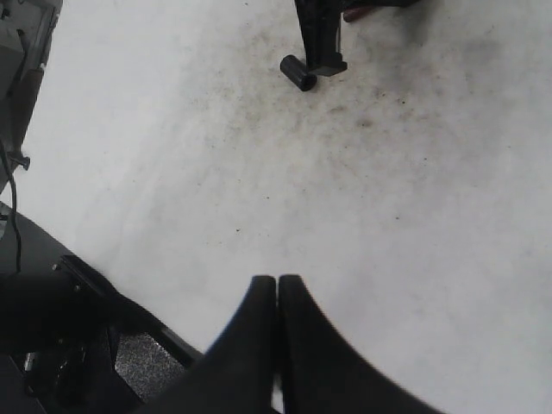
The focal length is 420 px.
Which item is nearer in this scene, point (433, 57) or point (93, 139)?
point (433, 57)

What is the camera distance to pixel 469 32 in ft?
0.960

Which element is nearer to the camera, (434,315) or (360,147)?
(434,315)

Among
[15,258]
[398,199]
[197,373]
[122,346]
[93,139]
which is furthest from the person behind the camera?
[15,258]

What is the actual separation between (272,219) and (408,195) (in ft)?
0.408

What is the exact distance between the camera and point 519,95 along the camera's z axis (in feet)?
0.875

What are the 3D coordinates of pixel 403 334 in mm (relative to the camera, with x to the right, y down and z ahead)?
(86, 100, 290)

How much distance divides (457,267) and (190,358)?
26.3 cm

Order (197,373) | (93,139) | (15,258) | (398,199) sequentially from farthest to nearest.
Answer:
(15,258) > (93,139) > (398,199) > (197,373)

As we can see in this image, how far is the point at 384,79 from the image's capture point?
1.076 ft

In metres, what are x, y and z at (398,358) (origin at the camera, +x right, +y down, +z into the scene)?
(0.082, 0.117, 0.289)

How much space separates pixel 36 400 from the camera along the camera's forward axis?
534 mm

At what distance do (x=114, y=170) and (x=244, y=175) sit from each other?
23.6 centimetres

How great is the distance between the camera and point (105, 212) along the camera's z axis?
55.5 cm

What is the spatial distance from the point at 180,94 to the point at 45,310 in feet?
0.995

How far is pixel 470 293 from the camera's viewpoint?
0.877ft

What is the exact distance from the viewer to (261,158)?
1.301 feet

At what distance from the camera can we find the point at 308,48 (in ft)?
0.896

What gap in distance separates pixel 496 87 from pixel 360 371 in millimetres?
259

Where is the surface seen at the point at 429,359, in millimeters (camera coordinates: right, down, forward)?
(99, 112, 277)

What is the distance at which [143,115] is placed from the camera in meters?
0.532

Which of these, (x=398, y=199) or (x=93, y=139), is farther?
(x=93, y=139)

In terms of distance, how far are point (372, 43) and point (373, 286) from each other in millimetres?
190
